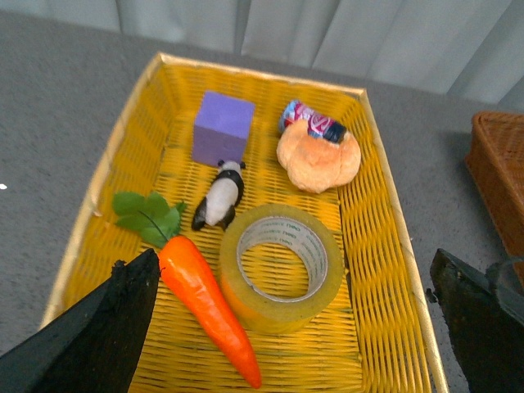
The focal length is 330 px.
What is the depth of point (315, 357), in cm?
29.3
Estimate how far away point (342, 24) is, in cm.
50.1
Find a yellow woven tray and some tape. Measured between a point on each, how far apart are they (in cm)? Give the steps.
Yellow woven tray: at (370, 343), depth ~ 29.7 cm
Tape: at (286, 225), depth ~ 31.9 cm
Difference across the image ~ 13.0 cm
Depth difference = 31.9 - 29.7 = 2.2 cm
Distance = sqrt(difference across the image**2 + depth difference**2) = sqrt(13.0**2 + 2.2**2) = 13.2 cm
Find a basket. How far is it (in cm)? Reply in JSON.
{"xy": [495, 157], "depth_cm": 41.0}
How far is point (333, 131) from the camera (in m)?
0.393
